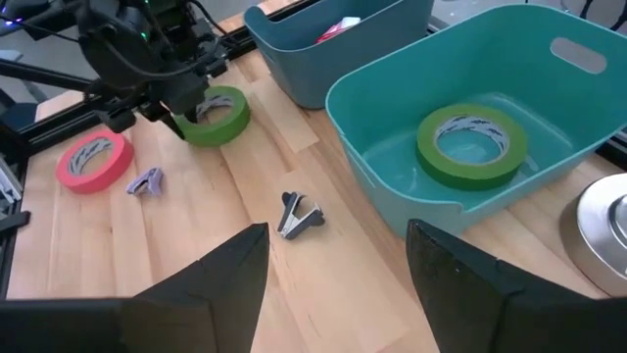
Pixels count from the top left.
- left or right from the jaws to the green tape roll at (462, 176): right
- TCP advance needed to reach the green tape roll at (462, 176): 234 mm
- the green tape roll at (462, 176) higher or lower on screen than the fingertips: higher
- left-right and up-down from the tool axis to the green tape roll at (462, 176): right: 158 mm, down: 65 mm
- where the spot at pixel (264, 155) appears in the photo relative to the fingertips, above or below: above
